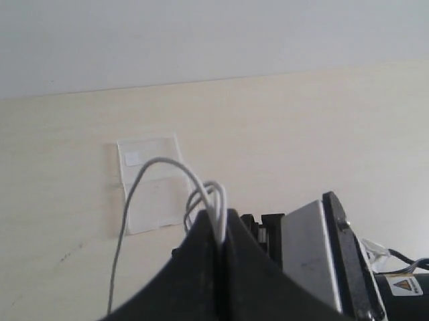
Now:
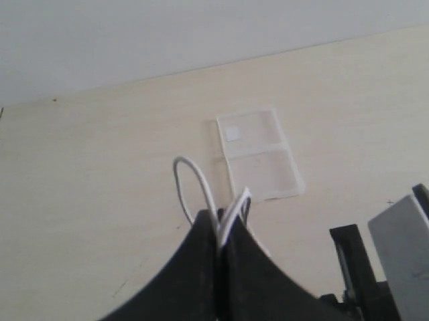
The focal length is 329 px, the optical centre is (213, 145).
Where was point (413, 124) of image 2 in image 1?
[294, 157]
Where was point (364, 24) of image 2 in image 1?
[259, 66]
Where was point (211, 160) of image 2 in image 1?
[107, 185]
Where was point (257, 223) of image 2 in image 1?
[150, 251]
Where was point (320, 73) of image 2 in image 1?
[219, 106]
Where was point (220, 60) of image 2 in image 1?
[125, 84]
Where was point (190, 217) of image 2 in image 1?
[79, 247]
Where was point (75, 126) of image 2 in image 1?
out of view
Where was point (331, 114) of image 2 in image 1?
[227, 144]
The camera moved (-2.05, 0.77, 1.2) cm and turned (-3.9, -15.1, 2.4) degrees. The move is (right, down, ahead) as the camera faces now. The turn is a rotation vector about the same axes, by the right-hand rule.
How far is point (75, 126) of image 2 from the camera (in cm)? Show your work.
Same point in image 1: out of view, so can't triangulate
Depth ≈ 67.1 cm
